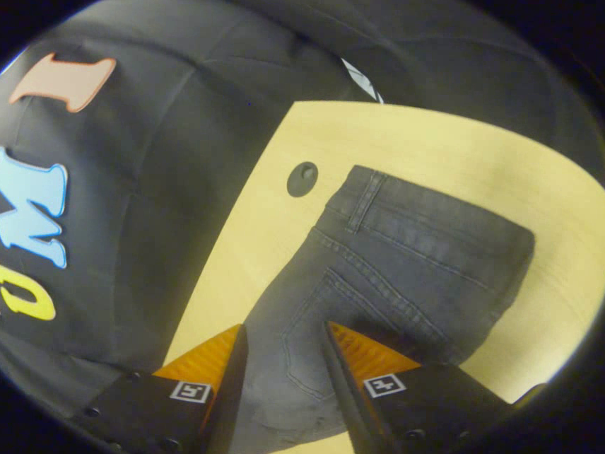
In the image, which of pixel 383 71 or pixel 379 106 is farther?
pixel 383 71

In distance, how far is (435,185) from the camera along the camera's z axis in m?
0.182

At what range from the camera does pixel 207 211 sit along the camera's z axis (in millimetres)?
515

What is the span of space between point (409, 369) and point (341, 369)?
1.23 inches

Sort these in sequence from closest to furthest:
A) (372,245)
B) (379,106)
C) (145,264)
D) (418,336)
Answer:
(418,336) → (372,245) → (379,106) → (145,264)

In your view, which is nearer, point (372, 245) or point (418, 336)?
point (418, 336)

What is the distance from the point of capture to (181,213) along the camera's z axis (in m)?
0.481

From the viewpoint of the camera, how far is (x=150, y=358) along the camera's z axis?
2.260ft

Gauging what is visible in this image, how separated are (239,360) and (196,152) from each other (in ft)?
1.549

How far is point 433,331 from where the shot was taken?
0.124 metres

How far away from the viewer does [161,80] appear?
0.301m

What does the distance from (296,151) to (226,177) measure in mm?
232

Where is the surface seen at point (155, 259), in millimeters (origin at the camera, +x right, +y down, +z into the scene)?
(-384, 96, 495)

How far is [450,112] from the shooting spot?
0.380 meters

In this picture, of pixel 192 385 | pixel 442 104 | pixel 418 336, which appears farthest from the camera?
pixel 442 104

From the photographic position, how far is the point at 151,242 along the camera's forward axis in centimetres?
46.9

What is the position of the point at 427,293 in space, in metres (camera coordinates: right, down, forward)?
(0.092, 0.054, 0.140)

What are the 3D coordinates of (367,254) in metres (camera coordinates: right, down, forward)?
(0.057, 0.027, 0.187)

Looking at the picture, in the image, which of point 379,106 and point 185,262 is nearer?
point 379,106

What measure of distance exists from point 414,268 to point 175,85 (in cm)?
53.2

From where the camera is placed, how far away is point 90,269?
398 millimetres

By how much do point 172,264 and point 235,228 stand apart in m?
0.275

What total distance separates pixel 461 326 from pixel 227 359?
147 mm
